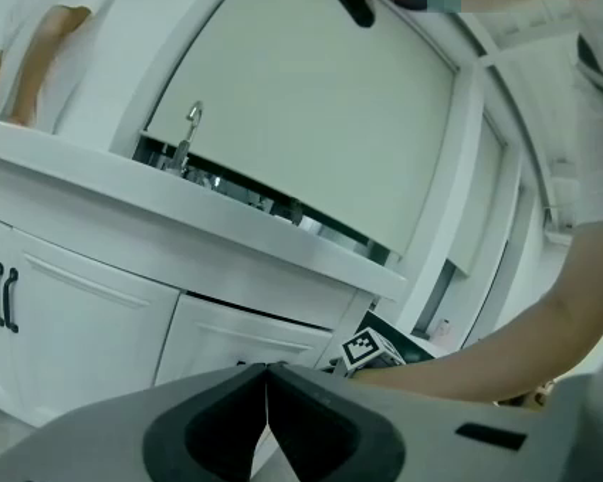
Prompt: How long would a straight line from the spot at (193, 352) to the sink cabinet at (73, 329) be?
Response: roughly 8.1 inches

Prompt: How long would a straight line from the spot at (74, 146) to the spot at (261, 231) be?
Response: roughly 10.0 inches

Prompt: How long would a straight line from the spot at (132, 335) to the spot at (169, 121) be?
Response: roughly 33.5 inches

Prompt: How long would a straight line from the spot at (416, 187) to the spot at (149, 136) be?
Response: roughly 57.0 inches

